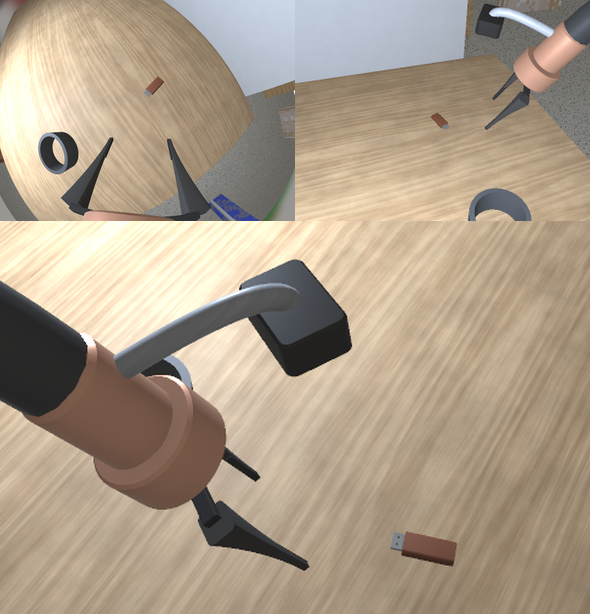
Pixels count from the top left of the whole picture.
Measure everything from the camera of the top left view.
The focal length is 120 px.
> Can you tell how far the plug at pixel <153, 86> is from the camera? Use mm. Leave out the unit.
248
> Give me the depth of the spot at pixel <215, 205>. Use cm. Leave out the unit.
87
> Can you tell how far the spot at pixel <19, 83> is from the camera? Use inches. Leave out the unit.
9
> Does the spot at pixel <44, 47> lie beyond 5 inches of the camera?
yes
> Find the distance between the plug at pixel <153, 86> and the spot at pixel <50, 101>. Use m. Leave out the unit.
0.27
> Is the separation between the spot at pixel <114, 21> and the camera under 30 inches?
yes
